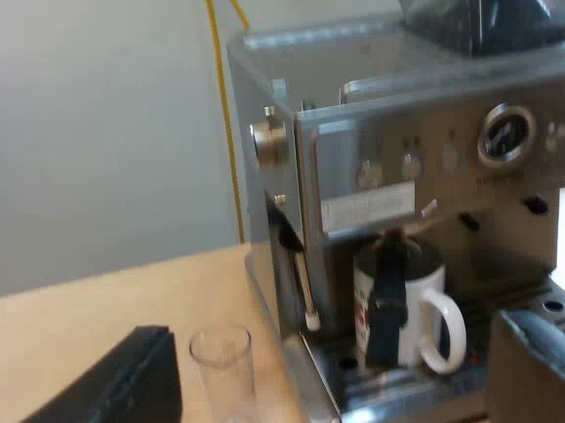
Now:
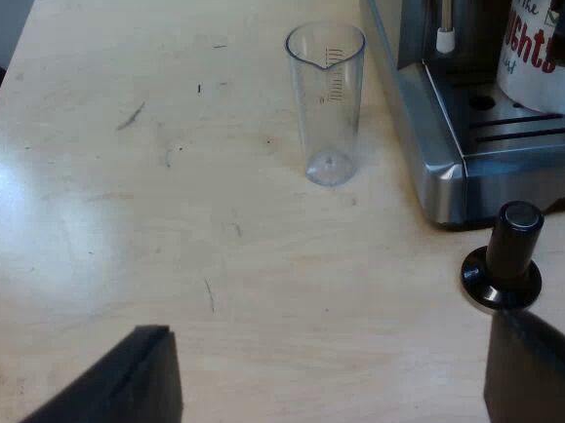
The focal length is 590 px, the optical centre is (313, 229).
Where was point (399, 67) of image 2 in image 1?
[282, 338]
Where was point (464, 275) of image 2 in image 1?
out of view
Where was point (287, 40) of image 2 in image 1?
[190, 346]
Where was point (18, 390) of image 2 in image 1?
out of view
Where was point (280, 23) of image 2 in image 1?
[184, 301]
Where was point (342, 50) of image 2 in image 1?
[234, 344]
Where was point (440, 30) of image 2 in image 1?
[307, 313]
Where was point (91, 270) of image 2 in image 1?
out of view
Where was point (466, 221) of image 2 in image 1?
out of view
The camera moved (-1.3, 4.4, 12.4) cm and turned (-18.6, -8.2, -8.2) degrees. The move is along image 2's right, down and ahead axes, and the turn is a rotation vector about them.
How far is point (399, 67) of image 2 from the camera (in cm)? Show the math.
Same point in image 1: (282, 338)
Lens distortion: small
With the camera's turn undone = (282, 338) rotated by (18.6, 8.2, 8.2) degrees = (366, 146)
Parallax in y = 146 - 67 = 79 px
Pixels from centre = 146 - 229 = -83 px
Depth = (focal length · move down - pixels from centre · move ahead) / parallax = (590 · 4.4 - (-83) · 12.4) / 79 = (2596 - (-1029.2)) / 79 = 3625.2 / 79 = 45.9 cm
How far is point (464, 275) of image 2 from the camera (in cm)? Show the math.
Same point in image 1: out of view, so can't triangulate
Depth ≈ 38.4 cm
